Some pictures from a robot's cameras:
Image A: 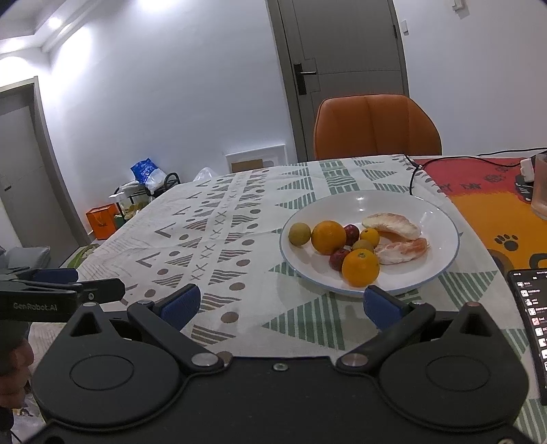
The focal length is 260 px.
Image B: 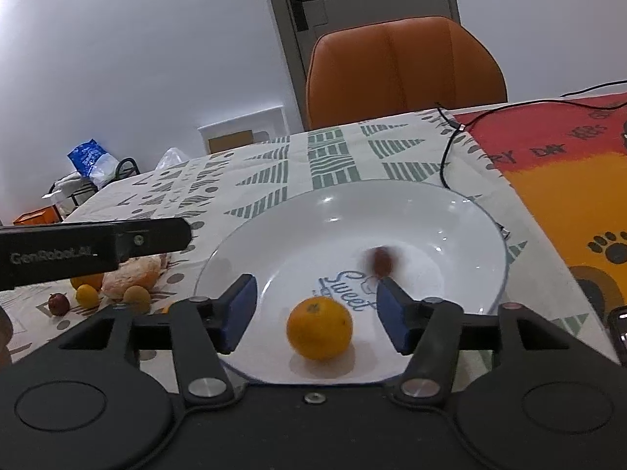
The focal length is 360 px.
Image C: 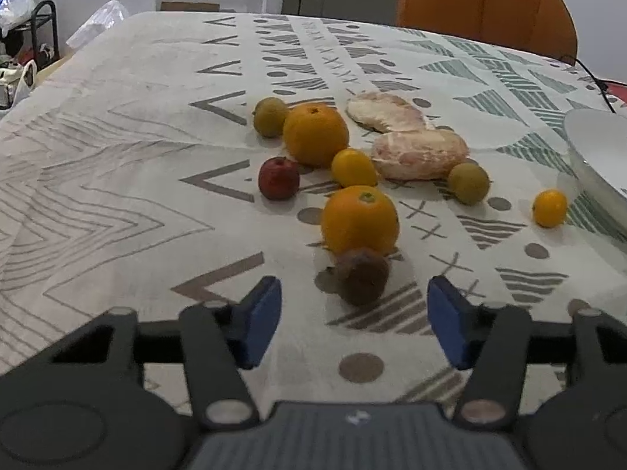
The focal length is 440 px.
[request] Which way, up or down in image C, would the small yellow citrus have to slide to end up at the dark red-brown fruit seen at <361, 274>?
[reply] down
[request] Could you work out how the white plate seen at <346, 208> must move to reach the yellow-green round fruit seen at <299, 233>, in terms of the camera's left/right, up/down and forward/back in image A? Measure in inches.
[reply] 2.8 inches left, then 1.3 inches down, then 2.3 inches back
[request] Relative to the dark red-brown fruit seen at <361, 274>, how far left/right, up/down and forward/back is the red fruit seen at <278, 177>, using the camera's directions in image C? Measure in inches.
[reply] 1.7 inches left, then 1.6 inches up, then 2.0 inches forward
